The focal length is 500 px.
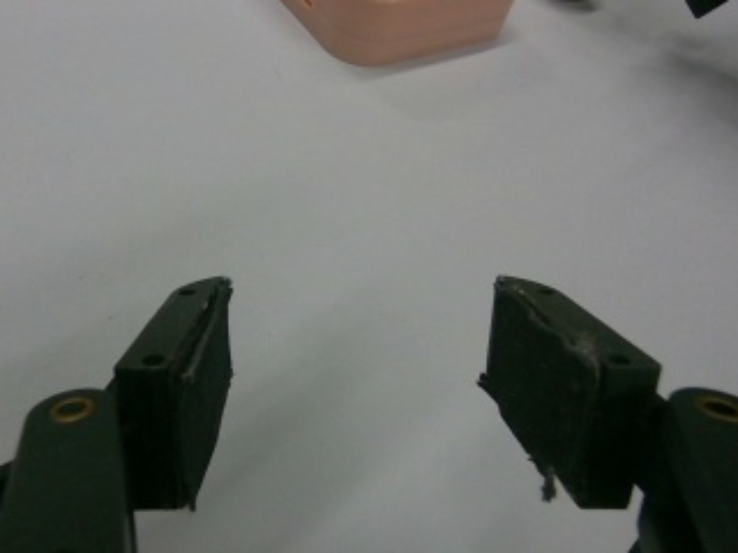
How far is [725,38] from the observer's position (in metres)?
0.405

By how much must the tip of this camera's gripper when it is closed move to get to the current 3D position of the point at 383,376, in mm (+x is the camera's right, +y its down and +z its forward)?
(6, 24, 43)

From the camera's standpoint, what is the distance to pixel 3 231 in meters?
0.145

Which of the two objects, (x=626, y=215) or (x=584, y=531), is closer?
(x=584, y=531)

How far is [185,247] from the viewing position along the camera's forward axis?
0.161m

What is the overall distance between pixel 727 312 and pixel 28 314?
0.860 feet

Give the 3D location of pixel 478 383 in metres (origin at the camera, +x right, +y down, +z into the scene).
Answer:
(0.035, 0.035, 0.166)

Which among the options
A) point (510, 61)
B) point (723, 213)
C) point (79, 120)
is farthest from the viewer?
point (510, 61)

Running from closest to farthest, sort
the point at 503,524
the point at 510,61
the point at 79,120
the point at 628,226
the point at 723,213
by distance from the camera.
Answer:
the point at 503,524, the point at 79,120, the point at 628,226, the point at 723,213, the point at 510,61

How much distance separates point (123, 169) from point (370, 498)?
0.449 feet

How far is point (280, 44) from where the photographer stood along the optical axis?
23.9 cm

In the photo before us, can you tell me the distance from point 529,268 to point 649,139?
141 millimetres

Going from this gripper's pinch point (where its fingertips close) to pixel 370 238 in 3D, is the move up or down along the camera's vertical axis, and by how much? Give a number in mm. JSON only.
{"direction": "up", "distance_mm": 22}

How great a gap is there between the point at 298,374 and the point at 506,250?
0.102 m

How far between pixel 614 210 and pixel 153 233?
20.1 cm

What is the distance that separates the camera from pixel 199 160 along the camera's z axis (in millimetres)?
184

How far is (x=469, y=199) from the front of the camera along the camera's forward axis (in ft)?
0.707

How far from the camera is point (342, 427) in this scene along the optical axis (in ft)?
0.472

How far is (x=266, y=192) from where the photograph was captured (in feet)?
0.606

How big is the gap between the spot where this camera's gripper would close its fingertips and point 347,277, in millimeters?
61

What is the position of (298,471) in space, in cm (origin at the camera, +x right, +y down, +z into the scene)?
(-1.9, 5.2, 13.3)

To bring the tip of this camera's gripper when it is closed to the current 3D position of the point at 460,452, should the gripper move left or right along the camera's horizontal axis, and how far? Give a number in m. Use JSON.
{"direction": "right", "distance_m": 0.028}

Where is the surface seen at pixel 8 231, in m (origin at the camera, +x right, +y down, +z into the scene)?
(-0.113, -0.014, 0.146)

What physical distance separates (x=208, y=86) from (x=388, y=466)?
0.551ft

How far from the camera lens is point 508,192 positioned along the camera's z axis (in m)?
0.226

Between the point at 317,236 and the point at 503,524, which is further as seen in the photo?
the point at 317,236

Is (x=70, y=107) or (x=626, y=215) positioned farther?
(x=626, y=215)
